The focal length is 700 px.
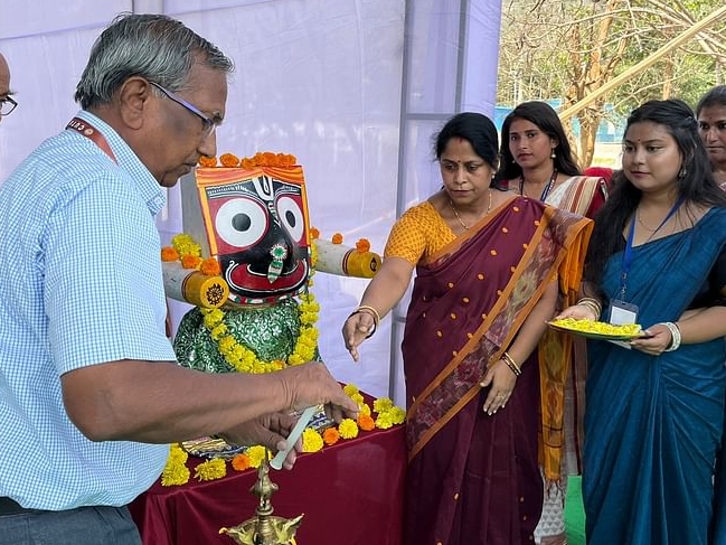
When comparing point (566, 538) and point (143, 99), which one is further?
point (566, 538)

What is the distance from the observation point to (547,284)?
2363 mm

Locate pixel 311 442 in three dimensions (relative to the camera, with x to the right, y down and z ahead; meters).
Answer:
(-0.15, 0.49, 2.06)

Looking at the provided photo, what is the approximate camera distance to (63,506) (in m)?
1.02

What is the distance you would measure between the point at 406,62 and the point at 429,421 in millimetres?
1380

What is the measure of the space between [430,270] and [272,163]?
2.11ft

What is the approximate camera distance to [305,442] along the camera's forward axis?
6.73 ft

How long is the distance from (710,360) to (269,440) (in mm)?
1550

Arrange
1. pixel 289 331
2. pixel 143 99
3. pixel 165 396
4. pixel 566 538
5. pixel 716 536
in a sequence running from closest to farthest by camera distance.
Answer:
pixel 165 396
pixel 143 99
pixel 289 331
pixel 716 536
pixel 566 538

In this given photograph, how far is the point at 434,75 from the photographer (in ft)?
8.74

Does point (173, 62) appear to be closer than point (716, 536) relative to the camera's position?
Yes

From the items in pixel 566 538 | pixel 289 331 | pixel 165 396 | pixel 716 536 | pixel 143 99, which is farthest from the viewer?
pixel 566 538

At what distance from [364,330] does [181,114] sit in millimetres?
1066

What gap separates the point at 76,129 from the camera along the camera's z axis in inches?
40.0

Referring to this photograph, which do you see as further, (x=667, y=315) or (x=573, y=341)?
(x=573, y=341)

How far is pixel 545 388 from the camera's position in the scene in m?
2.54

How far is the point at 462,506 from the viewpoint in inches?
93.3

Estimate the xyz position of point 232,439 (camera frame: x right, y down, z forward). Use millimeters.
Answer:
(-250, 317, 1354)

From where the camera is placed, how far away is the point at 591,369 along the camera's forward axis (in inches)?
94.7

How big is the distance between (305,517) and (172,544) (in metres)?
0.43

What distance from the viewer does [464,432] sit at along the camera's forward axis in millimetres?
2319

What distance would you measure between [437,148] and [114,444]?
1554 mm

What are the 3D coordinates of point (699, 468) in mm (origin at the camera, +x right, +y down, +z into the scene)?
(1081, 627, 2260)
